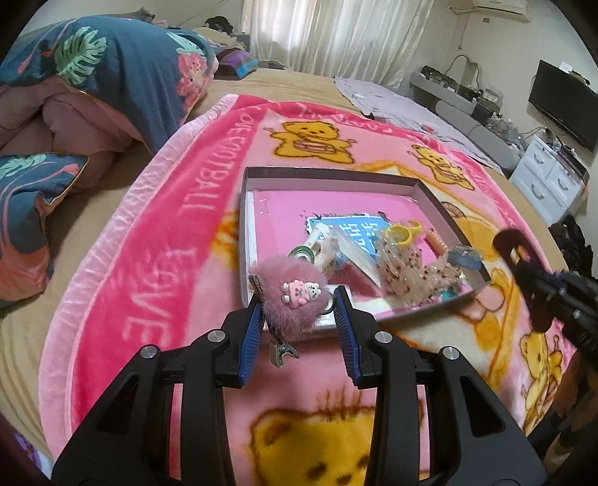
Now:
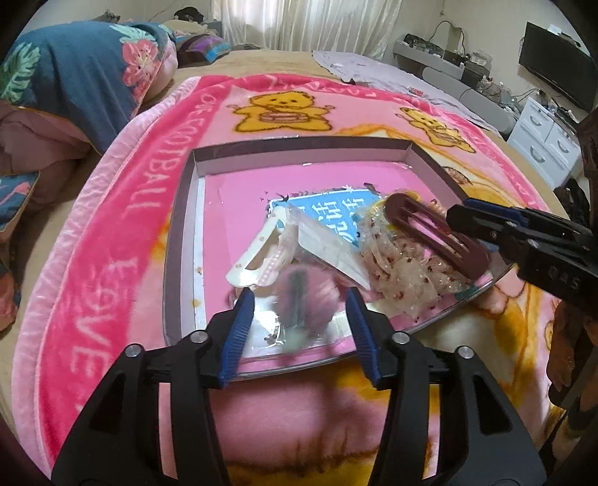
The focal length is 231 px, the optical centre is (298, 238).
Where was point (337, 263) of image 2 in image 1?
[362, 268]
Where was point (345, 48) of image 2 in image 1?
[364, 75]
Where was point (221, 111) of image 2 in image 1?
[259, 132]
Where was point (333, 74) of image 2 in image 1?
[354, 105]
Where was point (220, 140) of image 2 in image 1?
[263, 161]
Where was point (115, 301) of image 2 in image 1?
[175, 281]
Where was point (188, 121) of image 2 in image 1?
[231, 137]
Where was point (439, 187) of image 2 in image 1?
[436, 219]
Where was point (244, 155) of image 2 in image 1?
[287, 178]
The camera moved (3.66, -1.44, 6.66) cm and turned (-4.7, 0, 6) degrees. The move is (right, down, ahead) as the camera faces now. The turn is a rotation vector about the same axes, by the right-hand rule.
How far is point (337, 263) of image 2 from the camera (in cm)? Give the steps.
Same point in image 1: (362, 268)
Lens distortion: small
With the camera's turn undone = (362, 268) rotated by (4.7, 0, -6) degrees = (363, 242)
Disparity in x = 363 − 337 = 26 px
Pixels from centre = 363 − 298 = 65 px
Depth = (focal length × move right − pixels from centre × move ahead) / disparity = (231 × 3.66 − 65 × 6.66) / 26 = (845.46 − 432.9) / 26 = 412.56 / 26 = 15.9 cm
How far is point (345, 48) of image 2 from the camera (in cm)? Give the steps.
Same point in image 1: (364, 75)
Lens distortion: too large to triangulate
Depth by eye ≈ 190.4 cm
